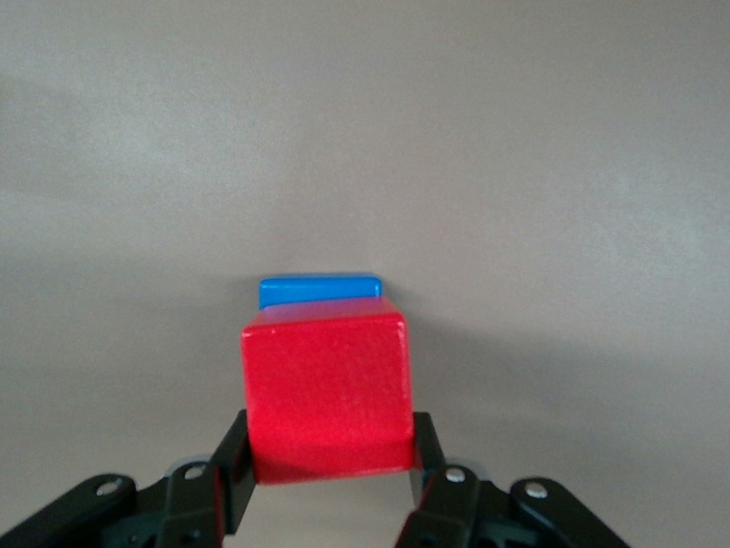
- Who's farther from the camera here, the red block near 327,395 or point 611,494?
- Looks like point 611,494.
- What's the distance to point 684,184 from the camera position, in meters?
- Estimated at 0.227 m.
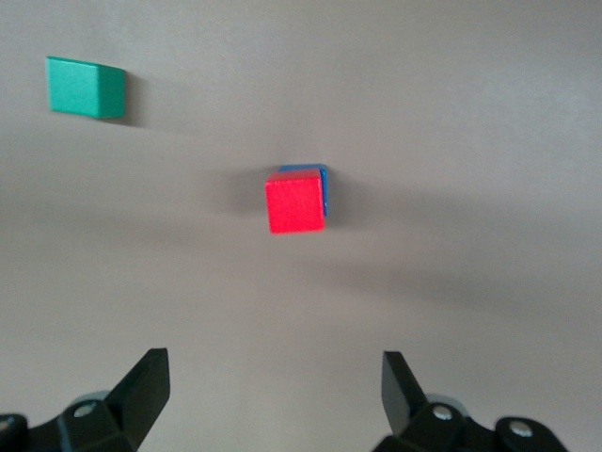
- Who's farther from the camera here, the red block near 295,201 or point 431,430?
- Looks like the red block near 295,201.
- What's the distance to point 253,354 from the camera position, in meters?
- Estimated at 0.477 m.
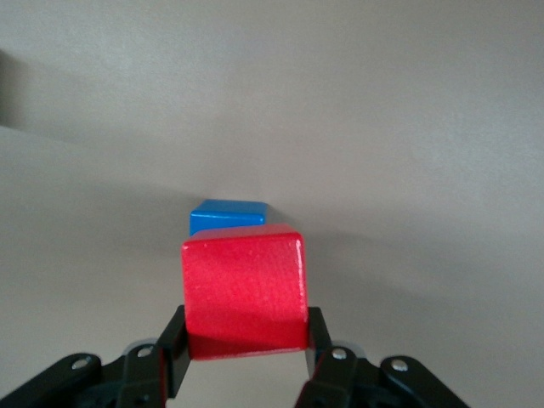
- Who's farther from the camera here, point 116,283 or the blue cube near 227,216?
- Looks like point 116,283.
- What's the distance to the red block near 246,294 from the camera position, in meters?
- Estimated at 0.134 m.
